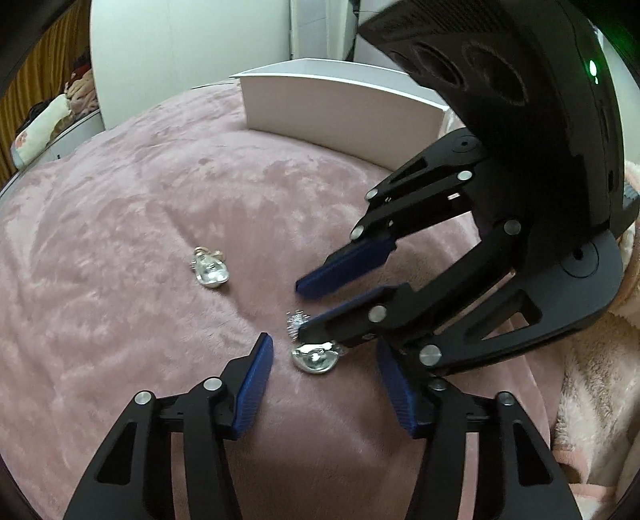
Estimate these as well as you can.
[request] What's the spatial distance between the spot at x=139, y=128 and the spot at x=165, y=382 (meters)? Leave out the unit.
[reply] 0.515
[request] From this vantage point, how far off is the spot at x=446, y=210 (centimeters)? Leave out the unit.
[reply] 11.0
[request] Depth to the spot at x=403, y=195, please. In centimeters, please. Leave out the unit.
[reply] 12.4
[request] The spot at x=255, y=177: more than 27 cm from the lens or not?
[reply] no
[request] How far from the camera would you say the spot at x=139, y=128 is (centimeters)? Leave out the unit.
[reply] 32.7
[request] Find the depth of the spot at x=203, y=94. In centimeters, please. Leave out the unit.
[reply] 43.6
